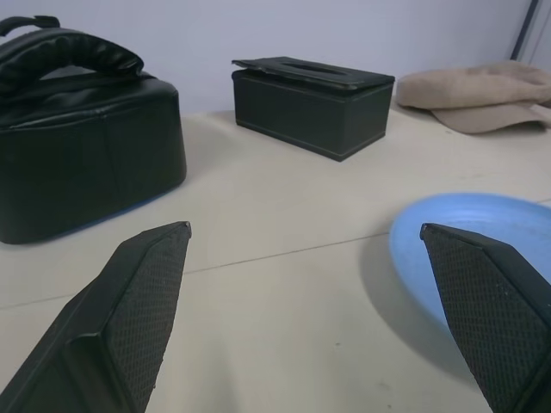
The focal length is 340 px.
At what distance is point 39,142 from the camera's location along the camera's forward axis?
260 mm

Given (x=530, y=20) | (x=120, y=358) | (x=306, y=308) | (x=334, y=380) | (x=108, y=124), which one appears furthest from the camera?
(x=530, y=20)

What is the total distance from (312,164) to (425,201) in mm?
156

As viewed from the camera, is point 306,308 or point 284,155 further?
point 284,155

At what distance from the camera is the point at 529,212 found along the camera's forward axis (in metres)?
0.298

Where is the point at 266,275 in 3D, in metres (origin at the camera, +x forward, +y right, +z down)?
(0.256, -0.007, 0.051)

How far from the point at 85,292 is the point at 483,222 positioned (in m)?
0.321

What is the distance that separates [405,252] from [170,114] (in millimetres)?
249

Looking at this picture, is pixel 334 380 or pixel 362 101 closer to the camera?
pixel 334 380

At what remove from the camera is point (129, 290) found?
0.064 metres

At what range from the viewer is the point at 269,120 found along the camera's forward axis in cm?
48.7

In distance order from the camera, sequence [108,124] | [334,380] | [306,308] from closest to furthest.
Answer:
[334,380] → [306,308] → [108,124]

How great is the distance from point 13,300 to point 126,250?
229 mm

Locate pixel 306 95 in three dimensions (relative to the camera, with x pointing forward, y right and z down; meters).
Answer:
(0.423, 0.038, -0.140)

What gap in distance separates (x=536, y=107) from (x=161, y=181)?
556 millimetres

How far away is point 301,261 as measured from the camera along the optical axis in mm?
268

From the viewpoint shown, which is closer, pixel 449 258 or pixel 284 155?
pixel 449 258

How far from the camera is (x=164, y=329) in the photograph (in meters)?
0.079

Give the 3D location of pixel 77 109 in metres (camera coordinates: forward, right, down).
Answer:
(0.274, -0.161, -0.080)

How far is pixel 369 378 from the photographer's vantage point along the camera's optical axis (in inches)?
7.34

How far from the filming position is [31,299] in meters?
0.239

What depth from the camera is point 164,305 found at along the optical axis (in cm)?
7.9

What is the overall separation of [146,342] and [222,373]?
0.137 metres
